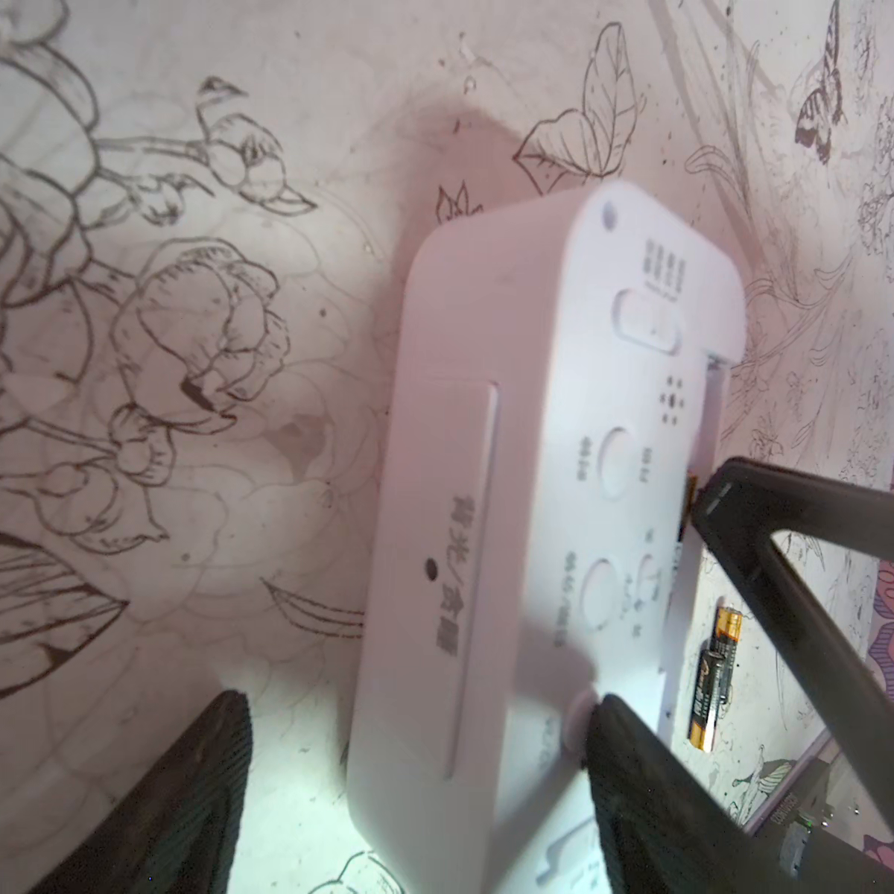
Operator: What's the straight-line gap from fingertip to the alarm, in centimetres? A rough figure will do.
Robot: ~5 cm.
